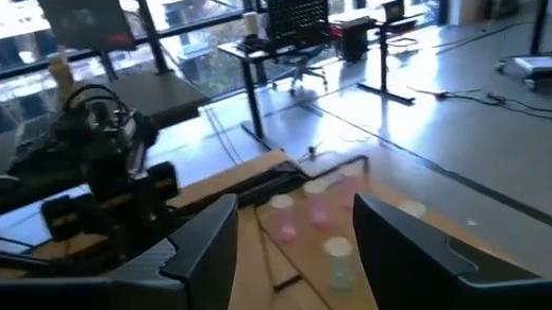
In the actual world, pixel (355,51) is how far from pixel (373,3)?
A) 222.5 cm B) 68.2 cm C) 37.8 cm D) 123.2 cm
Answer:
A)
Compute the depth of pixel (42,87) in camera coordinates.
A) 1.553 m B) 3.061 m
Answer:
B)
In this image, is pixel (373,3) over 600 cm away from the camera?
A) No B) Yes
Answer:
A)
